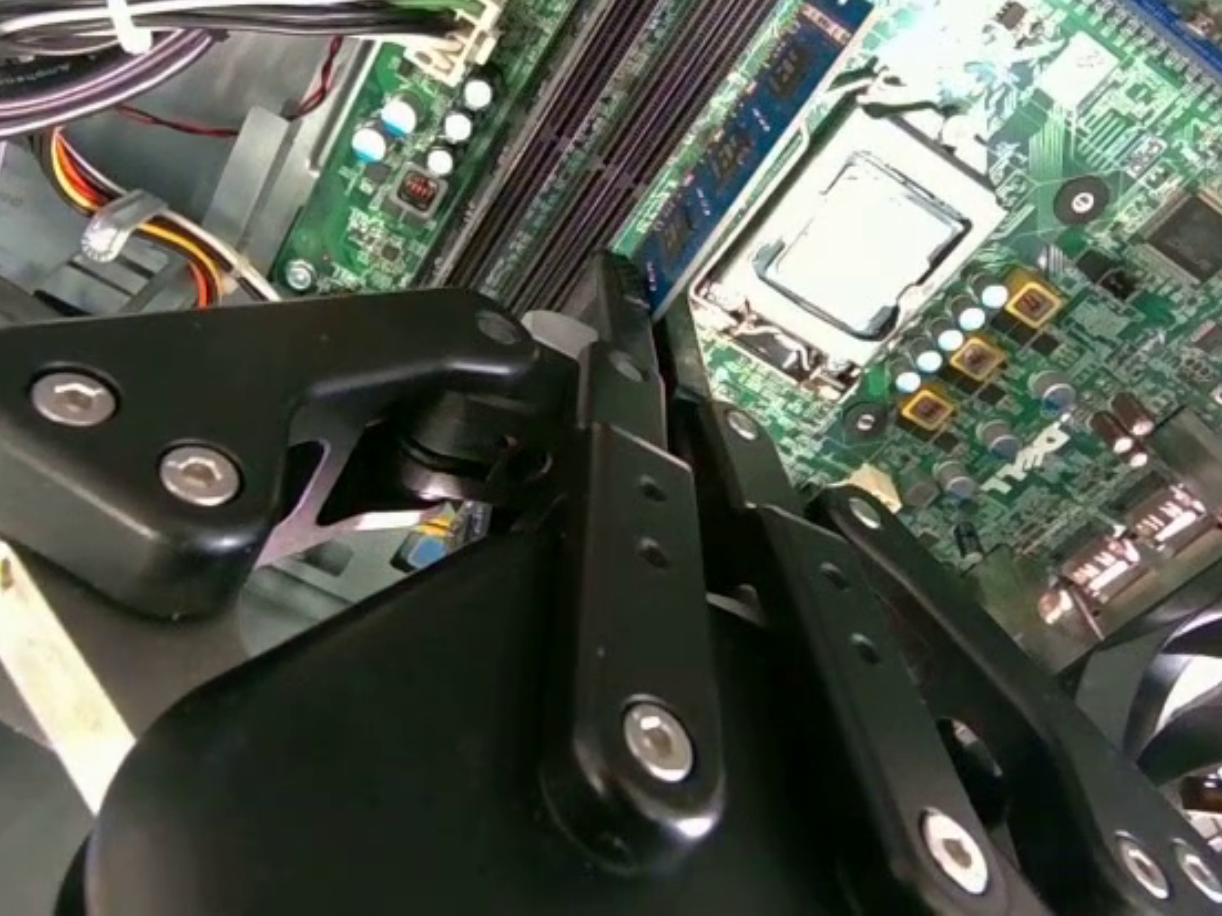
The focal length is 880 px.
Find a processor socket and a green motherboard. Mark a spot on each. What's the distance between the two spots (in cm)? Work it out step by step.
Processor socket: pixel (879, 216), depth ≈ 20.4 cm
Green motherboard: pixel (1125, 167), depth ≈ 20.0 cm
Gap in the image plane ≈ 5.7 cm
Depth gap = 20.4 - 20.0 = 0.4 cm
Straight-line distance = sqrt(gap in the image plane^2 + depth gap^2) = sqrt(5.7^2 + 0.4^2) = 5.7 cm
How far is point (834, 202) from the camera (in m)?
0.203
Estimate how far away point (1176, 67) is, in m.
0.188
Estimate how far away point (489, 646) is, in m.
0.076
